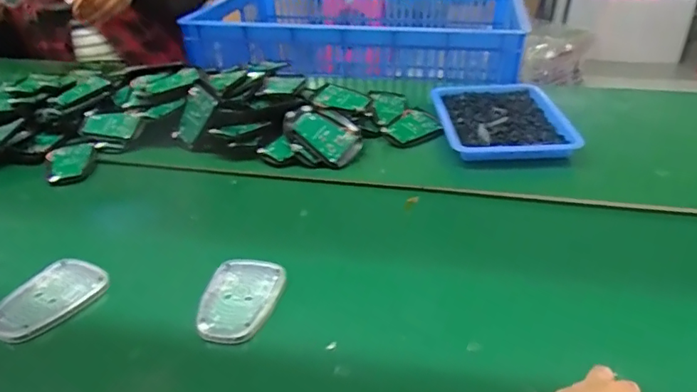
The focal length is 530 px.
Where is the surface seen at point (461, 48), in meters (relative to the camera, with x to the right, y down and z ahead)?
(0.210, -0.272, 0.973)

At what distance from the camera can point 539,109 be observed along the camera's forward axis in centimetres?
81.2

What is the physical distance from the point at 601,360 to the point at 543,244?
0.189 meters

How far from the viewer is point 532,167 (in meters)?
0.733

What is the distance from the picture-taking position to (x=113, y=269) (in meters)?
0.751

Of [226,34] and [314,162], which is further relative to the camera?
[226,34]

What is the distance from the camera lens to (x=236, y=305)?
0.489 meters

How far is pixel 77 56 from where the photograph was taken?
1350 millimetres

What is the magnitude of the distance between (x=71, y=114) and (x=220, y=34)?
35.1 cm

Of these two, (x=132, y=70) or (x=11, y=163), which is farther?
(x=132, y=70)

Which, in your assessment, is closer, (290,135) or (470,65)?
(290,135)

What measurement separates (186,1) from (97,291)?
91.2 cm

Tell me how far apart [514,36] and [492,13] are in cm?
49.5

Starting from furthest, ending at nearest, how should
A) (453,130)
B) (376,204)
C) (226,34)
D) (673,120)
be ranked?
(226,34) > (673,120) > (453,130) > (376,204)

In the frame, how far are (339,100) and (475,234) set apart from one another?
0.308 metres

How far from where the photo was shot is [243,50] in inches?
42.66

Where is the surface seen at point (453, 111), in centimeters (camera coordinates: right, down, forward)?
(16.1, -13.0, 80.7)

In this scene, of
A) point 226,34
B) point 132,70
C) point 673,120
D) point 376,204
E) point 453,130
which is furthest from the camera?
point 226,34

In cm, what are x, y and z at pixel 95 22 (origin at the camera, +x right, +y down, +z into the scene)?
(-51.7, -35.4, 107.2)

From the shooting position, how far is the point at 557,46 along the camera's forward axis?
2.671 meters

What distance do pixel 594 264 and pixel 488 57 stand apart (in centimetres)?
48.3

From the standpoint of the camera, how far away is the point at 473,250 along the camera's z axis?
67.2 centimetres

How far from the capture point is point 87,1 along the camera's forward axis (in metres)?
1.011
